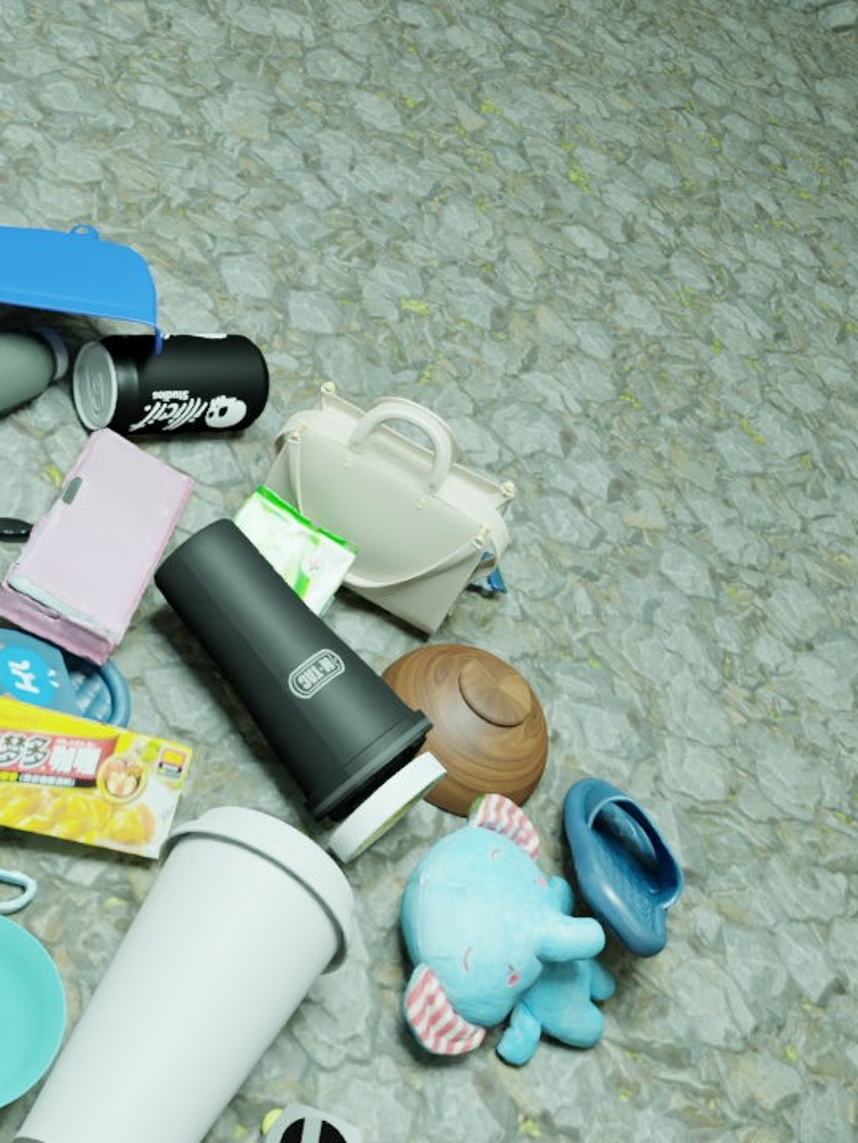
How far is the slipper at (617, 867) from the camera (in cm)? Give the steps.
Edge pixels: (565, 795), (666, 944)
Physical span across the view ≈ 12.9 cm
Span in the image = √((666 − 565)² + (944 − 795)²) = 180 px
Focal length ≈ 1460 px
Depth = focal length × physical span / span in the image = 1460 × 12.9 / 180 = 104.6 cm
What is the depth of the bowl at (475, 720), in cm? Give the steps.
Edge pixels: (457, 643), (517, 804)
Physical span across the view ≈ 13.0 cm
Span in the image = √((517 − 457)² + (804 − 643)²) = 172 px
Depth = focal length × physical span / span in the image = 1460 × 13.0 / 172 = 110.3 cm
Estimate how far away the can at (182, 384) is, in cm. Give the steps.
Edge pixels: (71, 384), (269, 384)
Physical span across the view ≈ 16.1 cm
Span in the image = 269 − 71 = 198 px
Depth = focal length × physical span / span in the image = 1460 × 16.1 / 198 = 118.7 cm
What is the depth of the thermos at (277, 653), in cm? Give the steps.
Edge pixels: (163, 559), (384, 783)
Physical span across the view ≈ 22.1 cm
Span in the image = √((384 − 163)² + (783 − 559)²) = 315 px
Depth = focal length × physical span / span in the image = 1460 × 22.1 / 315 = 102.4 cm
